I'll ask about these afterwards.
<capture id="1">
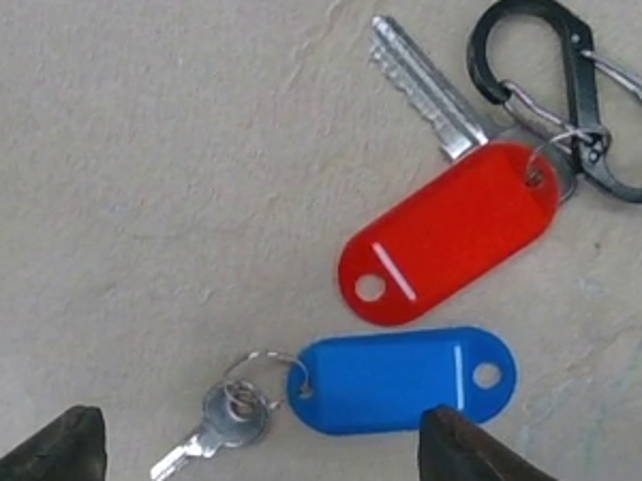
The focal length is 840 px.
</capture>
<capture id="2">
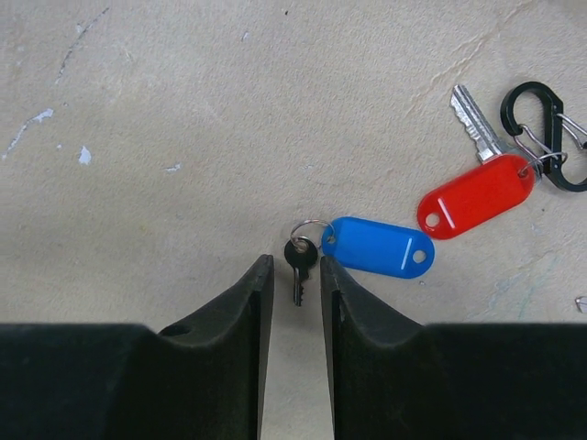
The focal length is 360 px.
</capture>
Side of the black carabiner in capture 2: right.
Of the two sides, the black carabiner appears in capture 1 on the right.
